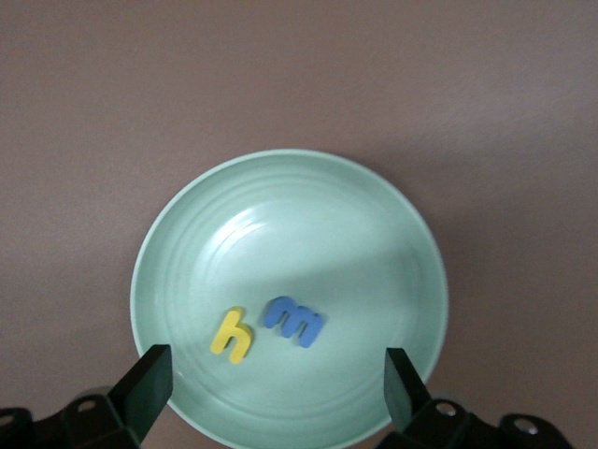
To avoid a collision with the yellow small letter seen at x=231, y=329, should the gripper sidestep left or right? Answer: right
How should the green plate seen at x=302, y=224 be displaced, using the camera's left/right, up/down and forward/back directions, so that it sits where the yellow small letter seen at x=231, y=329 is? Answer: left: 4.8 centimeters, then down: 7.1 centimeters, then forward: 0.0 centimeters
